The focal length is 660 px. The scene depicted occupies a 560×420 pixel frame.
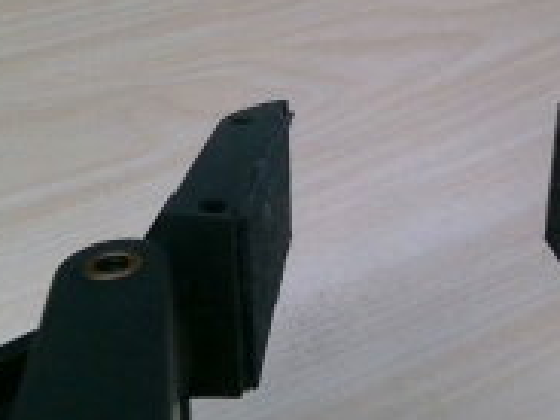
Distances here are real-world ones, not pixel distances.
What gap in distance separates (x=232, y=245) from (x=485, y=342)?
0.120 m

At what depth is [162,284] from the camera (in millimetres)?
74

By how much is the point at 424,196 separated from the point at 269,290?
4.72 inches

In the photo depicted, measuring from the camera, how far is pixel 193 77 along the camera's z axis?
0.773 ft

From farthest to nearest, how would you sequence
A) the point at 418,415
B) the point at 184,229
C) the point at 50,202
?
the point at 50,202
the point at 418,415
the point at 184,229

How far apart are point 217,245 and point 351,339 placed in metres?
0.109

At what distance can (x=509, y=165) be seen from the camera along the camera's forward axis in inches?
8.28

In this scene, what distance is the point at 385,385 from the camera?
0.175 meters

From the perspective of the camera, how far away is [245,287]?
85mm

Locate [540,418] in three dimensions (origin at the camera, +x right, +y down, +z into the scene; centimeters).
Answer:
(6.7, 5.4, 16.7)

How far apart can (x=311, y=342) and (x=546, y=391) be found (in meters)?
0.064

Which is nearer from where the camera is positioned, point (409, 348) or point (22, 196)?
point (409, 348)

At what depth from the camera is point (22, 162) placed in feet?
0.716

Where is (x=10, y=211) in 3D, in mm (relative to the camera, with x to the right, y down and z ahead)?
(-78, 0, 209)

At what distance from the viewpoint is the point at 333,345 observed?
0.181m

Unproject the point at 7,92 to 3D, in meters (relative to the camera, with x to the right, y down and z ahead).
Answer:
(-0.090, -0.040, 0.234)

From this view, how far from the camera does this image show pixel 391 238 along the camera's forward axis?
0.197 m

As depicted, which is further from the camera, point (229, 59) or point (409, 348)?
point (229, 59)

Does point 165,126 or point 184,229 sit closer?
point 184,229

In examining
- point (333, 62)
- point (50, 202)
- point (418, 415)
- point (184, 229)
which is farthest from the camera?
point (333, 62)

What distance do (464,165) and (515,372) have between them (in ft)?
0.227

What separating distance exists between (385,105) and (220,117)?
0.184 feet

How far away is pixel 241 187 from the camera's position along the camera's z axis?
86 mm
